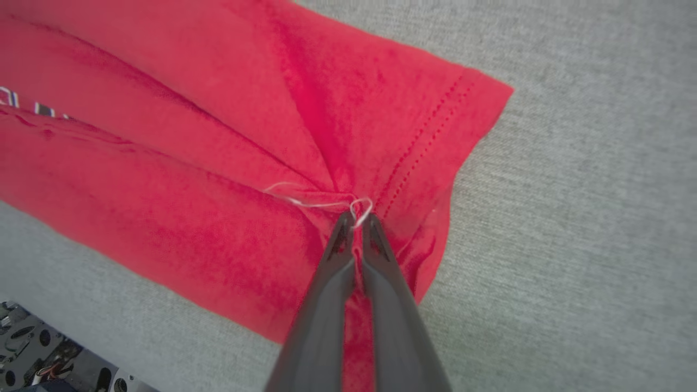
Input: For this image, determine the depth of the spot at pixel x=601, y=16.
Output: 9.4 centimeters
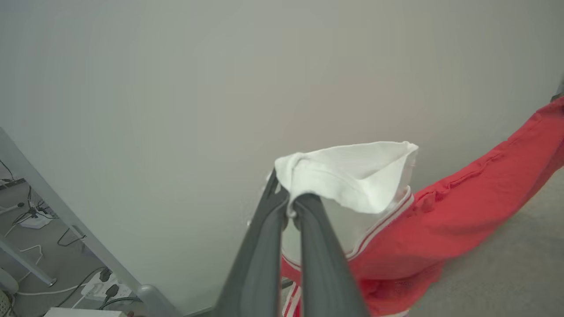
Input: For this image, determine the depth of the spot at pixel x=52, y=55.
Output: 27.3 centimeters
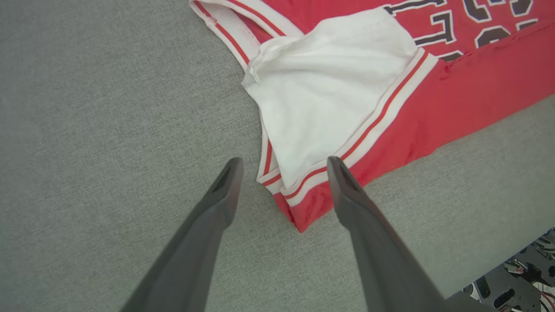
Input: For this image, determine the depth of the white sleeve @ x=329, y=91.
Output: 16.0 centimeters
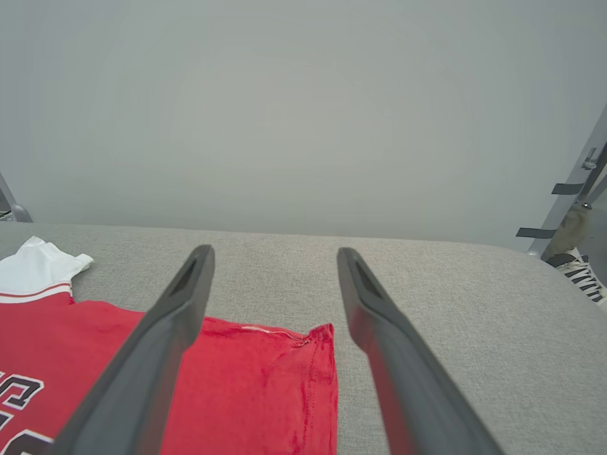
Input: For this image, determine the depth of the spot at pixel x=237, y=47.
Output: 42.3 centimeters
